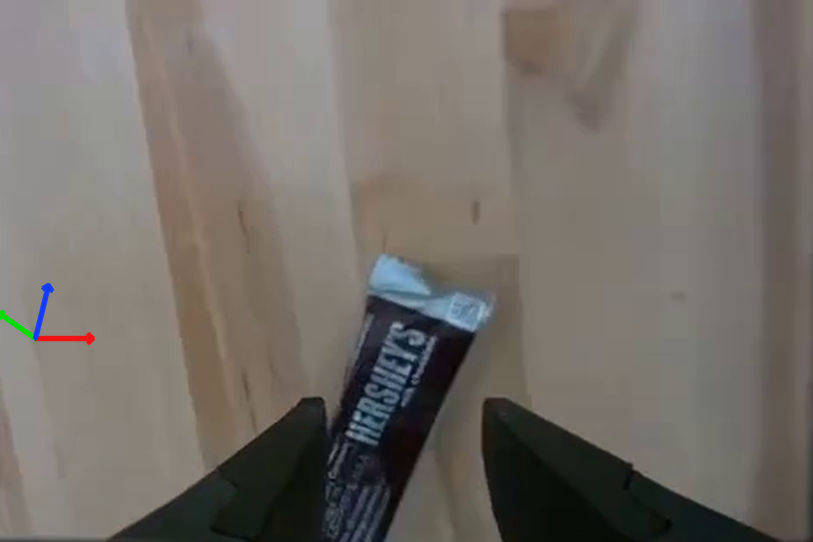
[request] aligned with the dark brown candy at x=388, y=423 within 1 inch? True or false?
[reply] true
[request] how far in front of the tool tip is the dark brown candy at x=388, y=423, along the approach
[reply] 0.9 inches
